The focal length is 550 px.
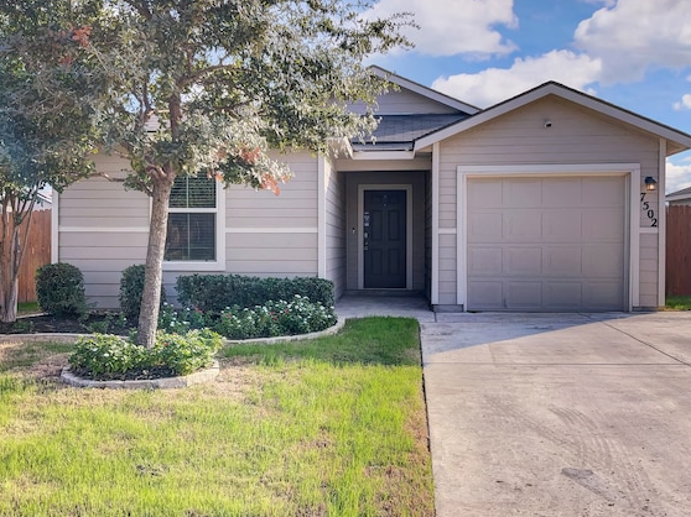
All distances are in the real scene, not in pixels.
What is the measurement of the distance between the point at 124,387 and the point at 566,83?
783 cm

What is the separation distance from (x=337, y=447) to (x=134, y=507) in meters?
1.19

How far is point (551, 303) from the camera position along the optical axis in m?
9.32

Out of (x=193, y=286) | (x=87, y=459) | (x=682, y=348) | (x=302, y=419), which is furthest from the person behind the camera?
(x=193, y=286)

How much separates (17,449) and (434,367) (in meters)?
3.50

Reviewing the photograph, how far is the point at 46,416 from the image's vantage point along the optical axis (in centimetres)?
377

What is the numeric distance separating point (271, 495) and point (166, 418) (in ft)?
4.51

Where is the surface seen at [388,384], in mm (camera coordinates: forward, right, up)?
(4572, 355, -1044)

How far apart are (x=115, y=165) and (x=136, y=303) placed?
8.31ft

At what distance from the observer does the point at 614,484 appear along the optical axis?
288 centimetres

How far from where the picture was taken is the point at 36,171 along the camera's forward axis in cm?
495

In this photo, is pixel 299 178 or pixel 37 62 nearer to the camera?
pixel 37 62

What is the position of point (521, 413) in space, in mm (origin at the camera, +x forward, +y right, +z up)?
(4024, 1290, -1136)

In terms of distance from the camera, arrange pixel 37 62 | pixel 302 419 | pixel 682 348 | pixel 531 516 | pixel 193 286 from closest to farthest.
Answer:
pixel 531 516 → pixel 302 419 → pixel 37 62 → pixel 682 348 → pixel 193 286

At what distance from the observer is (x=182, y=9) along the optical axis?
4.48 metres

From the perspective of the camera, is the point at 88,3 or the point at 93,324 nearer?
the point at 88,3

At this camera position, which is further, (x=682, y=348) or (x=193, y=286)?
(x=193, y=286)

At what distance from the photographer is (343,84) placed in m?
5.26

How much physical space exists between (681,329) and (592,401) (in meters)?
4.01

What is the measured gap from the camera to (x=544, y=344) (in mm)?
6433

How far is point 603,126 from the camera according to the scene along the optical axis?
893 centimetres

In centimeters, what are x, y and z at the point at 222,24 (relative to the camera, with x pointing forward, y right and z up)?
(453, -101, 193)

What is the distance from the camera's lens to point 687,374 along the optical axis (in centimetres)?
504
